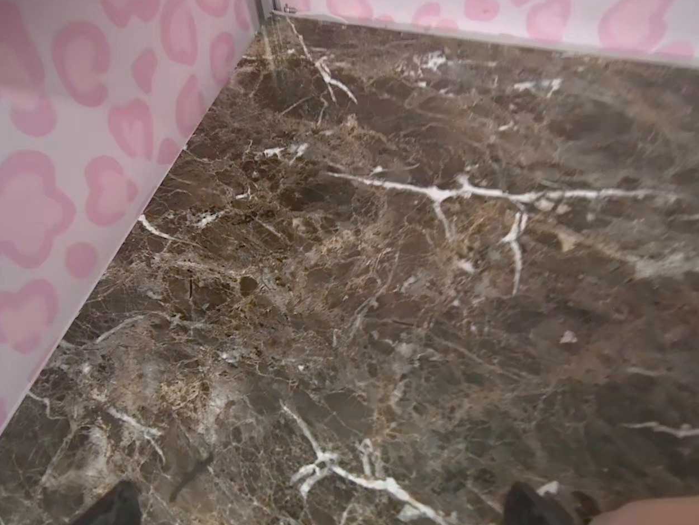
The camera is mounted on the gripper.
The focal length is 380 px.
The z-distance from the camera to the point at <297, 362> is 10.6 inches.
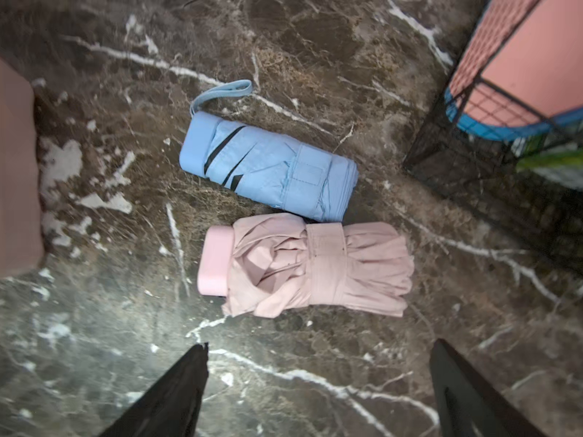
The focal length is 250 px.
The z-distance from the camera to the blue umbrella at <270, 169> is 8.3 inches.
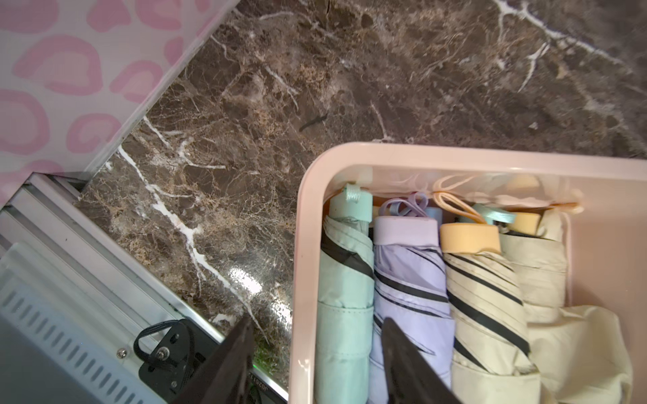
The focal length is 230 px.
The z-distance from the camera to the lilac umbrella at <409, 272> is 6.9 inches.
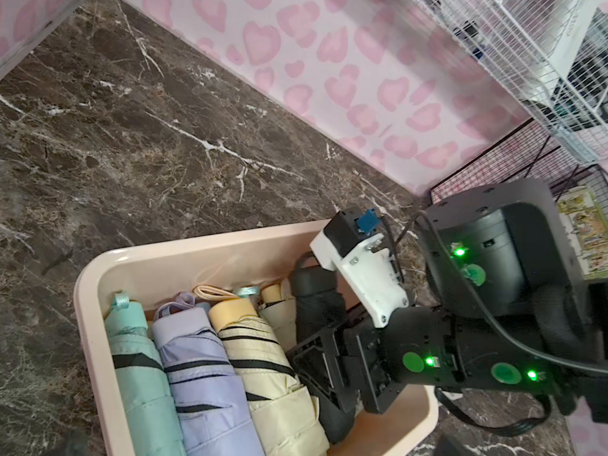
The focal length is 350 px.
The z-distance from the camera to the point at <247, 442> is 10.5 inches.
